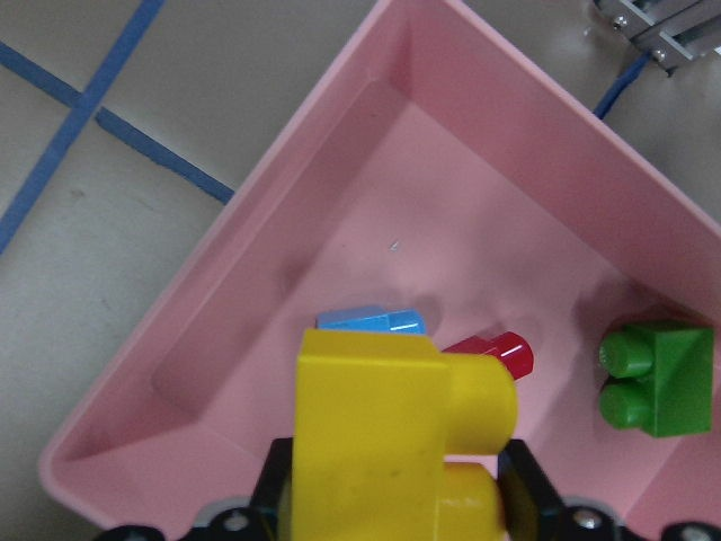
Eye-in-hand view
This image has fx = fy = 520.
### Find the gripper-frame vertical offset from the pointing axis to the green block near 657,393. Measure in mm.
down: 29

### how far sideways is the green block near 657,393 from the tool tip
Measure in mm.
right: 157

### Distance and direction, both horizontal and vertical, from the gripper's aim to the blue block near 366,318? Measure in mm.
left: 12; up: 20

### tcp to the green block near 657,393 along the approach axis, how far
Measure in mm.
141

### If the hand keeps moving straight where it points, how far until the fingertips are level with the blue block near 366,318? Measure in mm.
120

